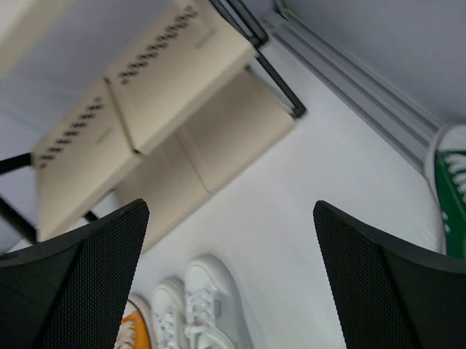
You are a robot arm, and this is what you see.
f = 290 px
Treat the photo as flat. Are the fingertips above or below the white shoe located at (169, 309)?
above

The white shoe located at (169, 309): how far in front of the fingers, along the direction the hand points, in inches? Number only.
2.4

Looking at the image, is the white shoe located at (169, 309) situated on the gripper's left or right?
left

